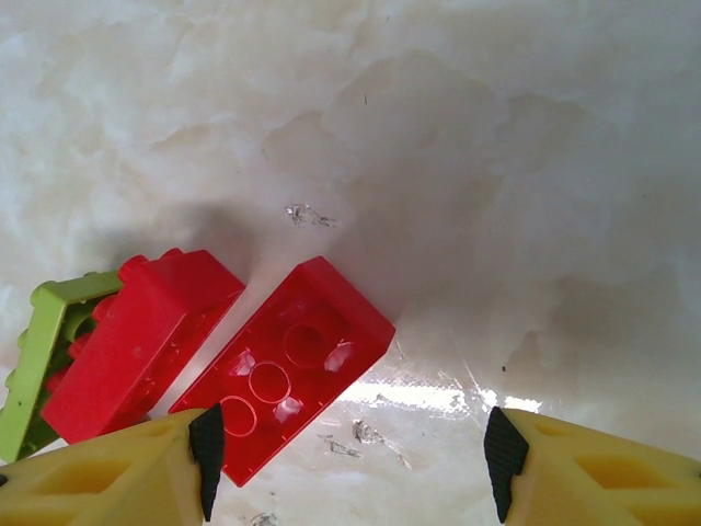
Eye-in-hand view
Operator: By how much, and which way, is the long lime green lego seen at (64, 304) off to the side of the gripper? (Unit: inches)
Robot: left 3.2
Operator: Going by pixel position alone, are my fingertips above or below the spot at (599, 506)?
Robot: above
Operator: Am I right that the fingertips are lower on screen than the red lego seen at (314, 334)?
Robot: yes
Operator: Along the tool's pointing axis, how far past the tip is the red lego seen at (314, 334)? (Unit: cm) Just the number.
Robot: 2.6
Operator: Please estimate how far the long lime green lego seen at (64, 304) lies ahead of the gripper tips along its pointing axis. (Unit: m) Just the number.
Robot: 0.036
